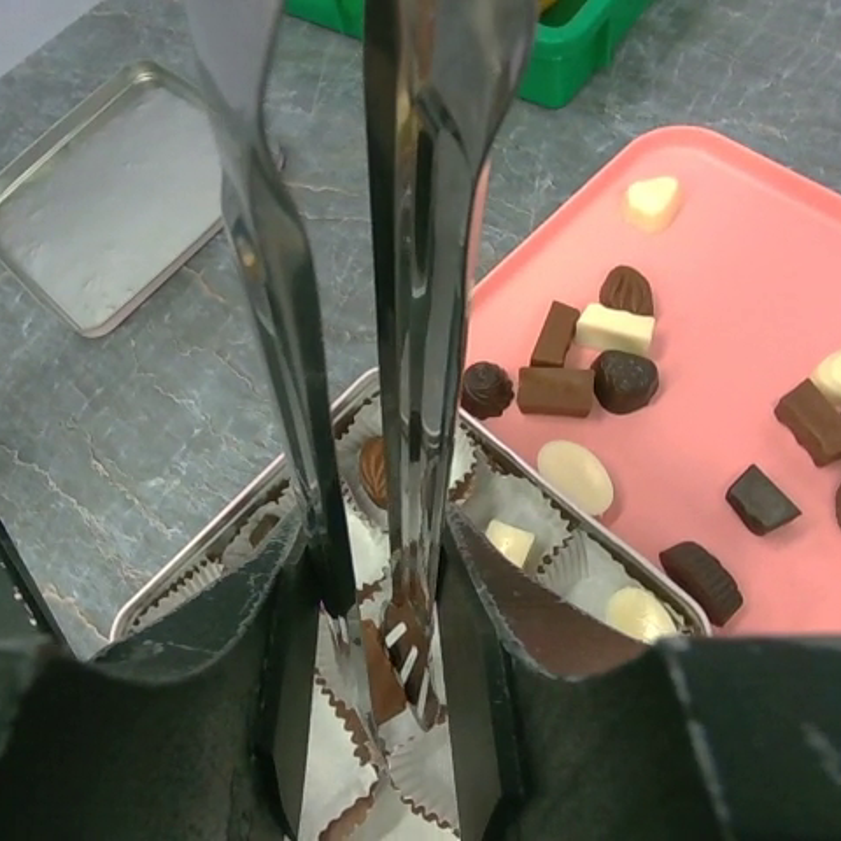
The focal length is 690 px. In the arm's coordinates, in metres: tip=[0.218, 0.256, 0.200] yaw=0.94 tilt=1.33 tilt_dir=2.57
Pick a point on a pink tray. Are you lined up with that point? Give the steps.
Pink tray: at (773, 272)
Going straight down, the gripper lands at: (470, 640)
Error right in the picture ≈ 0.166 m
Error up in the picture ≈ 0.172 m
Picture right, in the arm's axes = (cos(yaw), sin(yaw)) = (cos(0.94), sin(0.94)) = (0.590, 0.808)
Picture up, in the arm's axes = (-sin(yaw), cos(yaw)) = (-0.808, 0.590)
Move = error right × picture right + error up × picture up = 0.166 × (0.590, 0.808) + 0.172 × (-0.808, 0.590) = (-0.041, 0.236) m
Target = tip + move = (0.218, 0.256) + (-0.041, 0.236) = (0.177, 0.492) m
Distance to move = √((-0.041)² + 0.236²) = 0.240 m
Lined up (within 0.02 m)? 0.240 ≥ 0.02, so no
